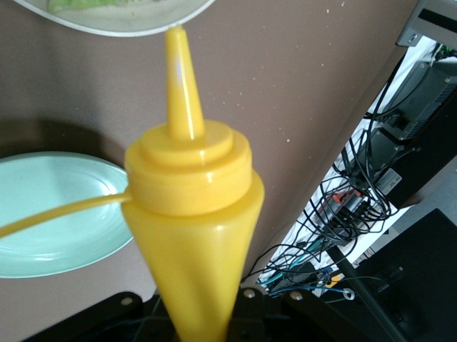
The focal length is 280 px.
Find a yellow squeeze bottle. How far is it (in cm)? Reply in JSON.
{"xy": [196, 190], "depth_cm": 7.4}
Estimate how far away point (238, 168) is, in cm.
8.0
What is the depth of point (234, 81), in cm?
30.8
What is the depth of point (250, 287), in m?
0.119
